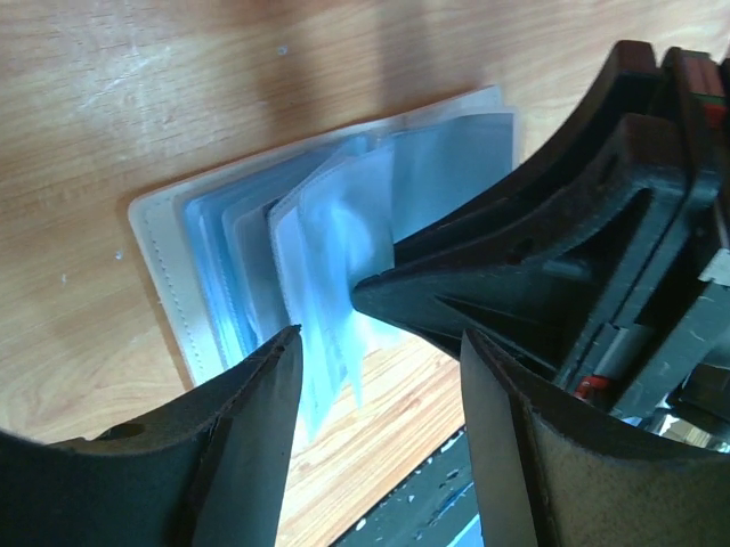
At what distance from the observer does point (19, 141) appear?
0.115 meters

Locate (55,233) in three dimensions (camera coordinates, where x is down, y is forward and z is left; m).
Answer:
(-0.010, 0.127, 0.078)

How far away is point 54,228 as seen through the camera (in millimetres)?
126

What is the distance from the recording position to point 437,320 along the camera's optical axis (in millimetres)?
174

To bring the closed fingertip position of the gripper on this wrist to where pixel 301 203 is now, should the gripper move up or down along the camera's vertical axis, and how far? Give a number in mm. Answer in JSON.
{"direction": "up", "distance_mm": 41}

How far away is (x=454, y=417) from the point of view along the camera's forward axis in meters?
0.316

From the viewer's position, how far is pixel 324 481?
24.6cm

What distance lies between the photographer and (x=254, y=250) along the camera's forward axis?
15.7 cm

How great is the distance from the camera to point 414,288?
0.545ft

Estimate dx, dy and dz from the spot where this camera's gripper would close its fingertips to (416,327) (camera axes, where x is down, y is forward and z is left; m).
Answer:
(0.001, 0.034, -0.015)

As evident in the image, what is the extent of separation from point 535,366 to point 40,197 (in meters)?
0.146

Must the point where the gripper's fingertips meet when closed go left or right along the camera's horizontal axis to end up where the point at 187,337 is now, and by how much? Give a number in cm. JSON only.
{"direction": "left", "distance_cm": 6.2}

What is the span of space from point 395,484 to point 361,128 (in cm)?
21.8

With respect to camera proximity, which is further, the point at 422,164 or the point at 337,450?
the point at 337,450

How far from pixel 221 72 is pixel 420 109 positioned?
82 mm

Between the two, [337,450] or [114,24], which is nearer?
[114,24]

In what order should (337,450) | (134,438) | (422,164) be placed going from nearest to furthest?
(134,438), (422,164), (337,450)

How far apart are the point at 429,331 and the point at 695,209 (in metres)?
0.103

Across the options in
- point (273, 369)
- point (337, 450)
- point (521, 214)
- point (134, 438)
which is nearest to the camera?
point (134, 438)

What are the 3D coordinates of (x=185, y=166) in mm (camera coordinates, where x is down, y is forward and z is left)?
(-30, 142, 51)

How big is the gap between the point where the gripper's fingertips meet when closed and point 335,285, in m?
0.036

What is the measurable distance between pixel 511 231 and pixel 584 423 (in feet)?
0.240

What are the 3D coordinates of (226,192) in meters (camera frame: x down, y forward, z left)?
(-0.025, 0.150, 0.041)

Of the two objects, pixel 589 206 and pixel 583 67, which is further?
pixel 583 67

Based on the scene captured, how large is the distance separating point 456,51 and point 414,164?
1.89 inches

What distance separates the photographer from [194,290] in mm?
157

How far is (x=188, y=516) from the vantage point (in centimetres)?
6.2
